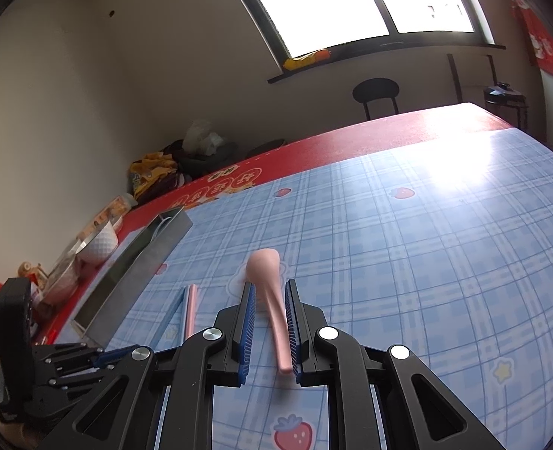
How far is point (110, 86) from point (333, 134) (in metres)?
1.32

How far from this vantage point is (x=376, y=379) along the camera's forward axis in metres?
0.06

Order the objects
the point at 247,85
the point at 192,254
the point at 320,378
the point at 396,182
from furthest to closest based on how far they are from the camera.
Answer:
the point at 247,85 > the point at 192,254 > the point at 396,182 > the point at 320,378

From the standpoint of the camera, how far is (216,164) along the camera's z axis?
1.12 m

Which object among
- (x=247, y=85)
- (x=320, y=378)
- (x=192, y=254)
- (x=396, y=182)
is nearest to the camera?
(x=320, y=378)

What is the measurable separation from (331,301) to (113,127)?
1354 mm

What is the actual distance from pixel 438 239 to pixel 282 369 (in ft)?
0.53

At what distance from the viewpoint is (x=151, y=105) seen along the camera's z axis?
1219mm

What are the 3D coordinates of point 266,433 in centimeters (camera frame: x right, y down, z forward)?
(-0.5, 12.9, 10.1)

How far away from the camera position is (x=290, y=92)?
1.09 m

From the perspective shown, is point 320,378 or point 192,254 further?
point 192,254

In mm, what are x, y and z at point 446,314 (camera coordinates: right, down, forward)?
(115, 58, 116)

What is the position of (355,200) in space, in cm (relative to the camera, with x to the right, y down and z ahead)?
(9.3, -3.0, 26.3)

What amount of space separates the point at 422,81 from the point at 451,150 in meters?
1.05

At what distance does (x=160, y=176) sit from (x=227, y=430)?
102.1 cm

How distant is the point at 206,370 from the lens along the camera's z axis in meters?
0.06

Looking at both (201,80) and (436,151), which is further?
(201,80)

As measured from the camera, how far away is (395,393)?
4.8cm

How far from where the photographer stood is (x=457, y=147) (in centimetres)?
25.6

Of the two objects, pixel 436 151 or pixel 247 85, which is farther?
pixel 247 85

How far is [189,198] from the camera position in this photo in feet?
1.83

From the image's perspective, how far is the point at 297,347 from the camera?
0.07 m

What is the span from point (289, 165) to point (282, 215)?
172mm
